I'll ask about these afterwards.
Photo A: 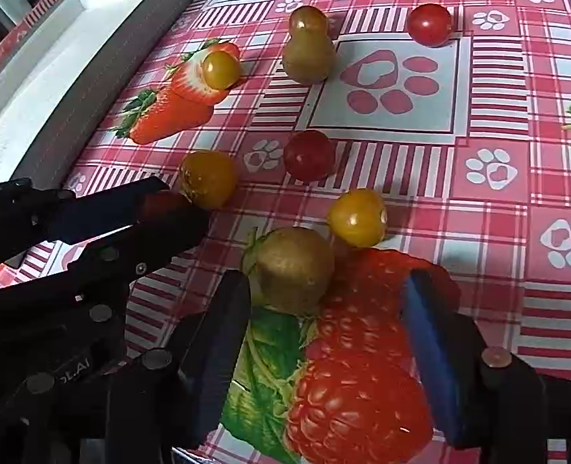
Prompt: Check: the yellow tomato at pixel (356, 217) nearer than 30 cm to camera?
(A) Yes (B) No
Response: (A)

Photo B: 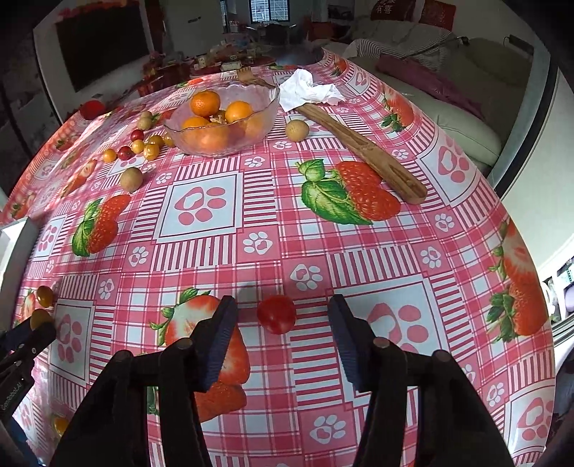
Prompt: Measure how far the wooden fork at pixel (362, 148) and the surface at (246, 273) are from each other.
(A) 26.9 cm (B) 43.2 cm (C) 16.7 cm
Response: (C)

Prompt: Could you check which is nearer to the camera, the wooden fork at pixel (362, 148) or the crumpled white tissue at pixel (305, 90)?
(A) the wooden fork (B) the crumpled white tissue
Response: (A)

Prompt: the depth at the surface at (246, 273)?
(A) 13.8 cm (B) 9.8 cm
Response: (A)

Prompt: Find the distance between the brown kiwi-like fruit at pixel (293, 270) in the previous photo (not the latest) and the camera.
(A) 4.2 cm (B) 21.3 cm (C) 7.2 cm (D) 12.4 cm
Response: (D)

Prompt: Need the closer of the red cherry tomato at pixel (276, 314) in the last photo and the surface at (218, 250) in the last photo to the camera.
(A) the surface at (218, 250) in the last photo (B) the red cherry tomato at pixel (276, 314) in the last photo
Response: (B)

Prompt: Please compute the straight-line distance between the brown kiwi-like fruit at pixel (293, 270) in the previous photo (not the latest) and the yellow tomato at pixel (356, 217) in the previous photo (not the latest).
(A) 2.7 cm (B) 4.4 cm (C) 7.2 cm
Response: (A)

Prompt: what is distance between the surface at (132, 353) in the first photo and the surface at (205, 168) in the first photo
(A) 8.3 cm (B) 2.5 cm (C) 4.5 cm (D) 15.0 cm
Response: (A)

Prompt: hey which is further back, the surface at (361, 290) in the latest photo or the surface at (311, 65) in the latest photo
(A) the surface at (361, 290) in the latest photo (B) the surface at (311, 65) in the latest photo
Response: (B)

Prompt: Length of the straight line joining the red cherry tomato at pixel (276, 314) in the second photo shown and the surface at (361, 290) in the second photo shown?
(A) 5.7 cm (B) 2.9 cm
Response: (A)

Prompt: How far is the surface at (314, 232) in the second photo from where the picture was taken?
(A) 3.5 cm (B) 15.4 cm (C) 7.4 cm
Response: (B)

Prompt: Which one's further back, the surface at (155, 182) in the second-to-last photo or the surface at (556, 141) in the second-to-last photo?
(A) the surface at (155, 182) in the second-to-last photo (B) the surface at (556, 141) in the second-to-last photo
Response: (A)

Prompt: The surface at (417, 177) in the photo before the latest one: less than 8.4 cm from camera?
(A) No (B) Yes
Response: (A)

